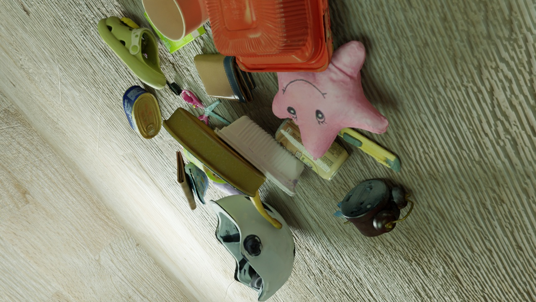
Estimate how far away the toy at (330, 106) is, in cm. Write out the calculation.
Endpoints: (272, 111), (360, 77)
Actual size ~ 13.0 cm
Apparent size = sqrt((360 - 272)**2 + (111 - 77)**2) = 94 px
Focal length ~ 380 px
Distance from the camera = focal length * actual size / apparent size = 380 * 13.0 / 94 = 52.6 cm
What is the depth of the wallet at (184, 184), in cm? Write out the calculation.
Endpoints: (176, 152), (193, 210)
Actual size ~ 14.6 cm
Apparent size = sqrt((193 - 176)**2 + (210 - 152)**2) = 60 px
Distance from the camera = focal length * actual size / apparent size = 380 * 14.6 / 60 = 92.5 cm
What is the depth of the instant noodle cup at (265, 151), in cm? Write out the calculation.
Endpoints: (216, 129), (293, 196)
Actual size ~ 18.2 cm
Apparent size = sqrt((293 - 216)**2 + (196 - 129)**2) = 102 px
Distance from the camera = focal length * actual size / apparent size = 380 * 18.2 / 102 = 67.8 cm
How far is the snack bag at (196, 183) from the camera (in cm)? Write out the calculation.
Endpoints: (189, 162), (205, 204)
Actual size ~ 10.8 cm
Apparent size = sqrt((205 - 189)**2 + (204 - 162)**2) = 45 px
Distance from the camera = focal length * actual size / apparent size = 380 * 10.8 / 45 = 91.2 cm
